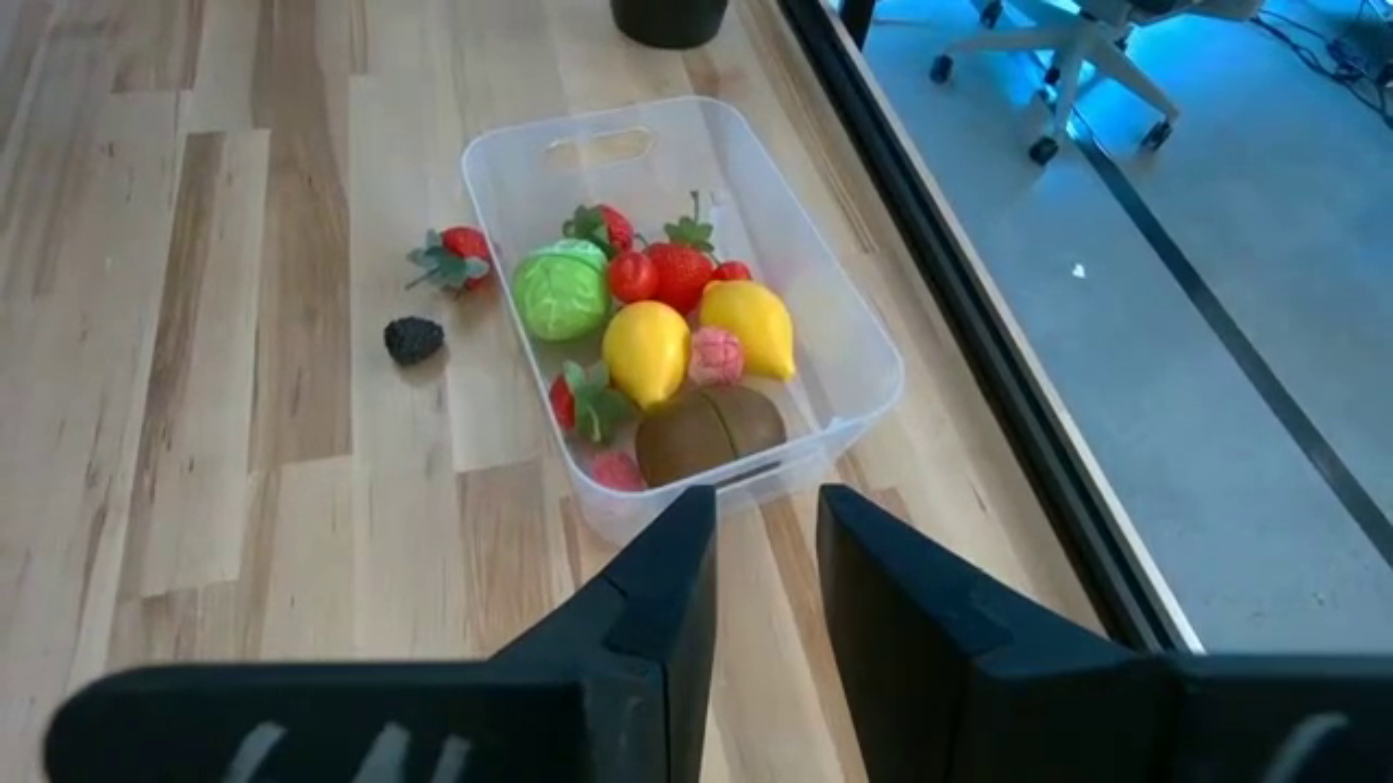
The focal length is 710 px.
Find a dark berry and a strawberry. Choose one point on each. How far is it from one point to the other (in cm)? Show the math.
Dark berry: pixel (410, 338), depth ≈ 33.5 cm
Strawberry: pixel (453, 259), depth ≈ 35.3 cm
Difference in the image plane ≈ 4.3 cm
Depth difference = 35.3 − 33.5 = 1.8 cm
Straight-line distance = √(difference in the image plane² + depth difference²) = √(4.3² + 1.8²) = 4.7 cm
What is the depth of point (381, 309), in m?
0.36
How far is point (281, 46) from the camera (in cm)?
45.3
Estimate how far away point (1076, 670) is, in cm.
4.4
